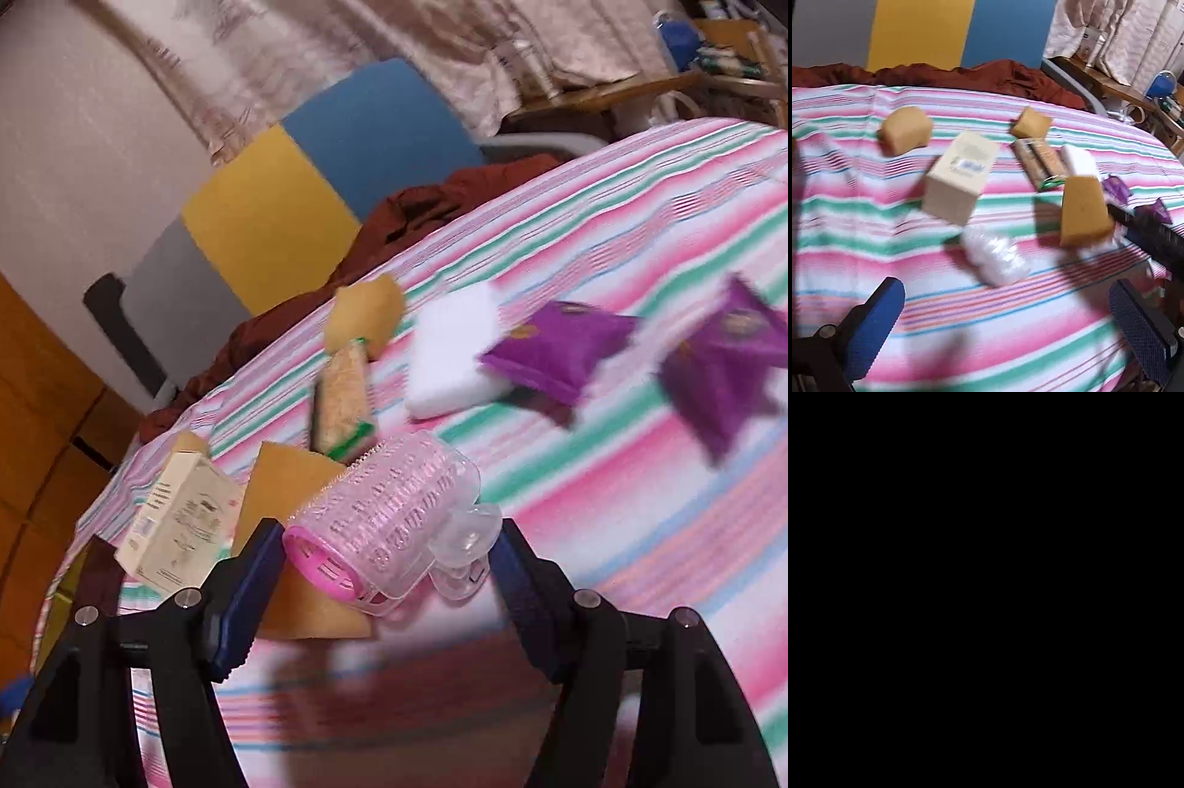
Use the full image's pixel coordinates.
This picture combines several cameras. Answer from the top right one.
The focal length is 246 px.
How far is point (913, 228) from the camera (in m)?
0.228
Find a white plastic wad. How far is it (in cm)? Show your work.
Location: (996, 255)
Opposite edges: (972, 225), (1014, 282)
Span in the image = √((1014 − 972)² + (282 − 225)²) = 71 px
Physical span ≈ 6.3 cm
Depth = focal length × physical span / span in the image = 246 × 6.3 / 71 = 21.8 cm
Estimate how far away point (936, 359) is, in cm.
15.8
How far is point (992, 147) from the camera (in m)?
0.269
